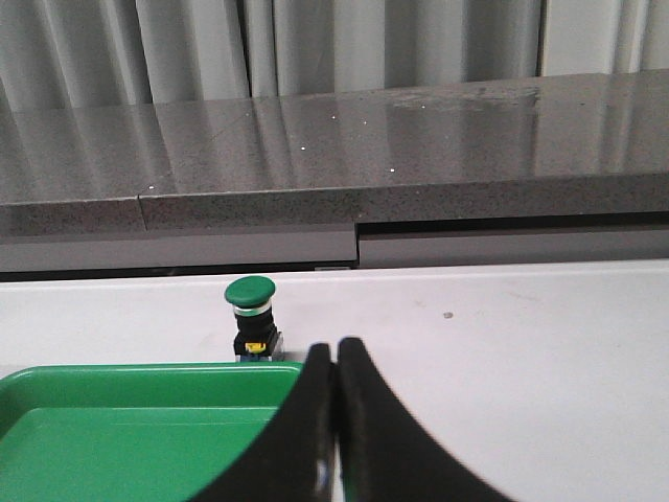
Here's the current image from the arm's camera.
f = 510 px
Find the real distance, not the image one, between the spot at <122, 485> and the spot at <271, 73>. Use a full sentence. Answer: The distance of the spot at <122, 485> from the spot at <271, 73> is about 34.1 inches.
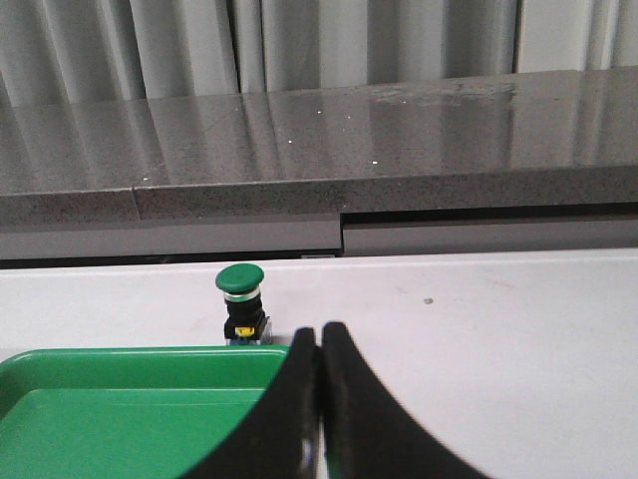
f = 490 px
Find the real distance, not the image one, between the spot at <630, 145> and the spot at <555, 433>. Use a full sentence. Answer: The distance of the spot at <630, 145> from the spot at <555, 433> is about 14.1 inches.
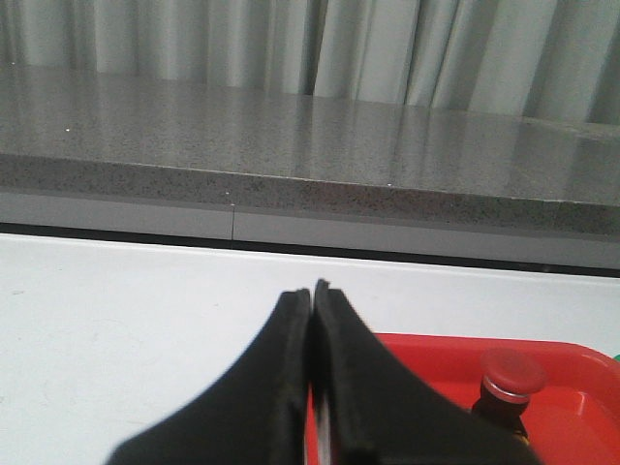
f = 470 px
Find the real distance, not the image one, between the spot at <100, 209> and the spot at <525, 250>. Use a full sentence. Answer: The distance of the spot at <100, 209> from the spot at <525, 250> is about 20.3 inches.
